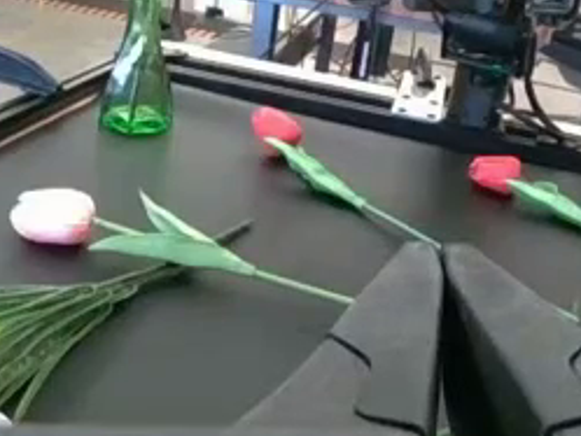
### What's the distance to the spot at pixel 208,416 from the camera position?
Roughly 35.7 cm from the viewpoint.

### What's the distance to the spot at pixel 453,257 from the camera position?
Roughly 9.7 cm from the viewpoint.

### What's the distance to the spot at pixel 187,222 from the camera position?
Roughly 52.2 cm from the viewpoint.

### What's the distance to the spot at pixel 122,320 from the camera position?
Roughly 41.6 cm from the viewpoint.

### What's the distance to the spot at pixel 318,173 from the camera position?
Roughly 59.2 cm from the viewpoint.

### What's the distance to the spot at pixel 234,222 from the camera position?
Roughly 53.0 cm from the viewpoint.

